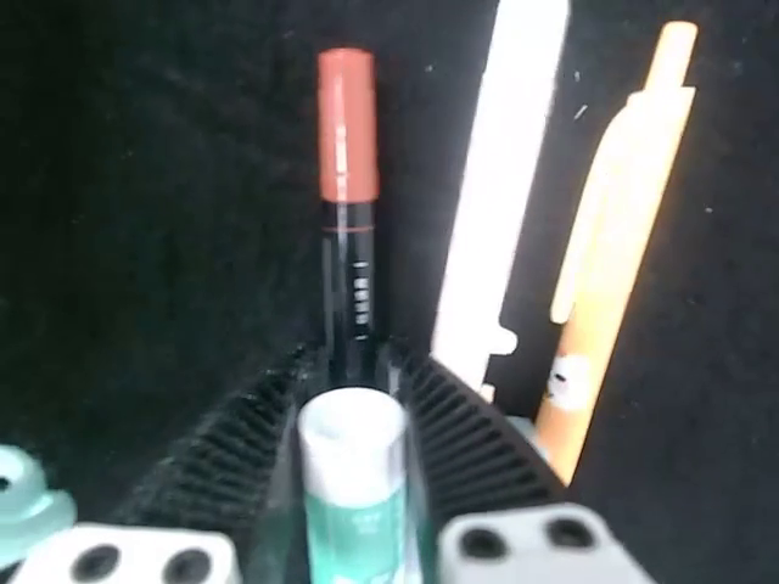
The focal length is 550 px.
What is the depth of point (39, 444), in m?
0.134
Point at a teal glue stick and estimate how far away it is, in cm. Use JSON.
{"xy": [352, 487], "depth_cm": 10.4}
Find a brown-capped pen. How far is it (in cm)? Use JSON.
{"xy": [348, 183], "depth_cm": 10.2}
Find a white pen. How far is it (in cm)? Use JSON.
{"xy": [499, 183], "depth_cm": 11.6}
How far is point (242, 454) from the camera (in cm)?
9.3
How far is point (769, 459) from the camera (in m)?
0.145
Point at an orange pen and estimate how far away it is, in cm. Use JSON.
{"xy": [615, 231], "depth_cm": 12.0}
